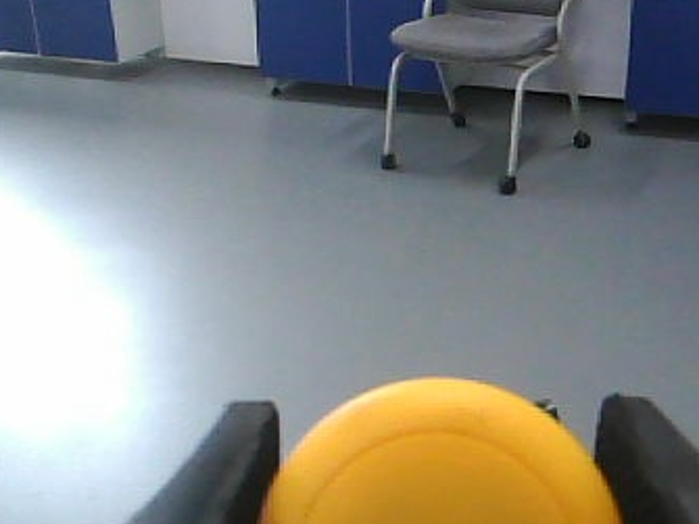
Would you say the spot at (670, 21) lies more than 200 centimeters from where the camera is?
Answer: Yes.
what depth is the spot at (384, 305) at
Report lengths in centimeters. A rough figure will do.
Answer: 237 centimeters.
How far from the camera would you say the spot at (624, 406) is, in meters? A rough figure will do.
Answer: 0.11 meters.
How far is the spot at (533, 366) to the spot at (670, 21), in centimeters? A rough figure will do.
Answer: 174 centimeters.
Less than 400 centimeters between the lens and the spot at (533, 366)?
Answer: Yes.
